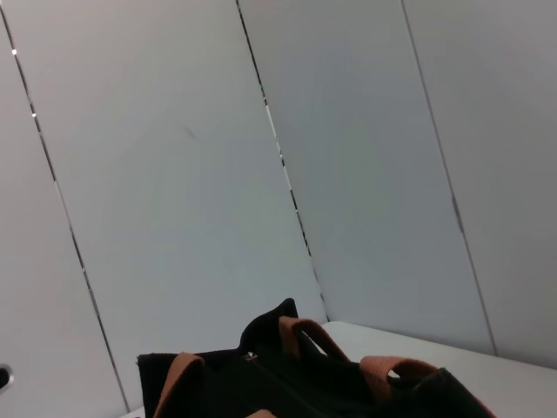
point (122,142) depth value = 89.9 cm
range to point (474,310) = 70.9 cm
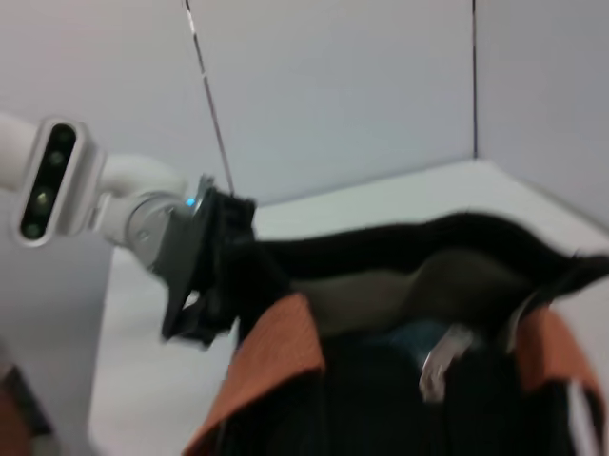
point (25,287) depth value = 86.4 cm
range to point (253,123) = 83.9 cm
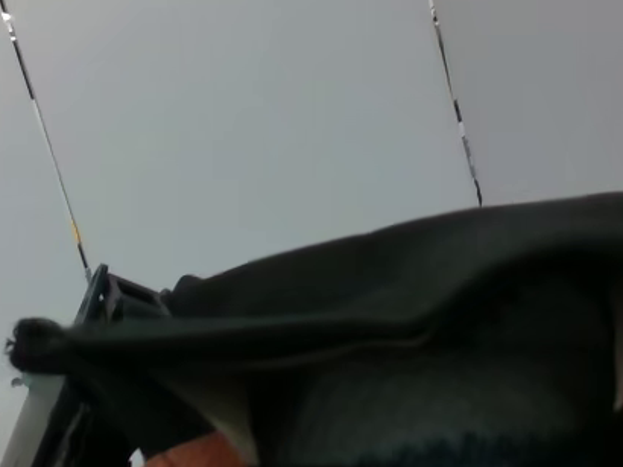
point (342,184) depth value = 91.4 cm
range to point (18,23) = 81.0 cm
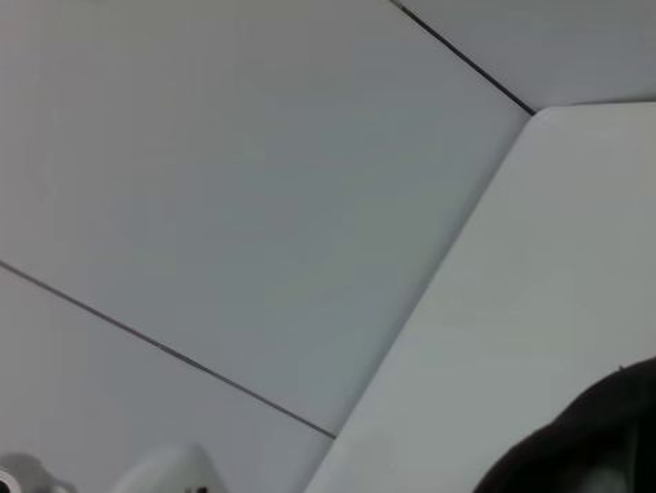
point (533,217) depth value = 77.5 cm
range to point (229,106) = 79.2 cm
